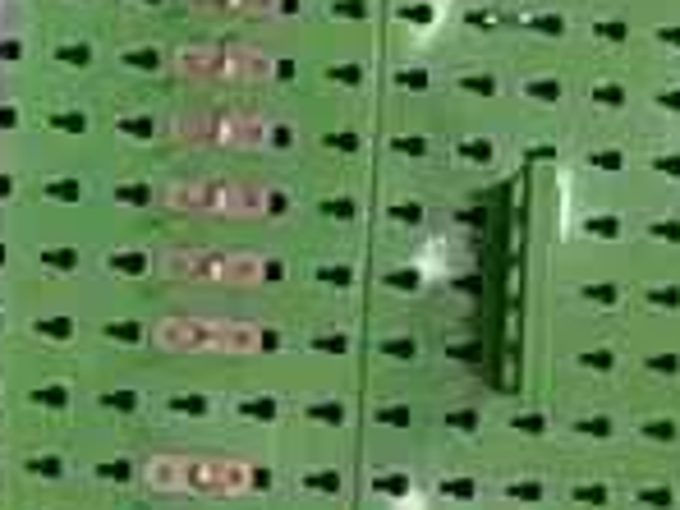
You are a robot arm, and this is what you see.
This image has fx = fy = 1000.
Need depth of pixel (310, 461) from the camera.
About 71.7 cm from the camera.
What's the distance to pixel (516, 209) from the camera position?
Estimated at 70.7 cm.
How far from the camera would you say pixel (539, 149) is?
I'd estimate 76.1 cm.
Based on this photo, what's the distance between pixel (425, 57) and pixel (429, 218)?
Just about 12.1 cm.
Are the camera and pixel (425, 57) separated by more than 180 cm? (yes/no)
No.
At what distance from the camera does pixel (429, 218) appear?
Looks like 74.7 cm.
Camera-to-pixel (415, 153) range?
Approximately 76.2 cm.
